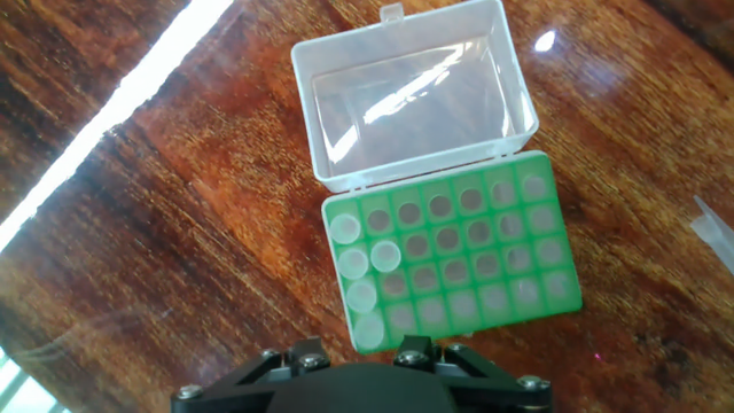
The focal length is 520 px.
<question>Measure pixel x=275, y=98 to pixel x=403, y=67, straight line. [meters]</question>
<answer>0.115 meters</answer>
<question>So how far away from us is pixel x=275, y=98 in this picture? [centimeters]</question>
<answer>41.3 centimeters</answer>
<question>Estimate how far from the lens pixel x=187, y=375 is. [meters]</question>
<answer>0.419 meters</answer>
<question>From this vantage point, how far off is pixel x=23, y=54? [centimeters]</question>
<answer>42.2 centimeters</answer>
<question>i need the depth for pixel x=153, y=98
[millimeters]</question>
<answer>418 millimeters</answer>
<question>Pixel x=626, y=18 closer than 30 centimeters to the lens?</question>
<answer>no</answer>
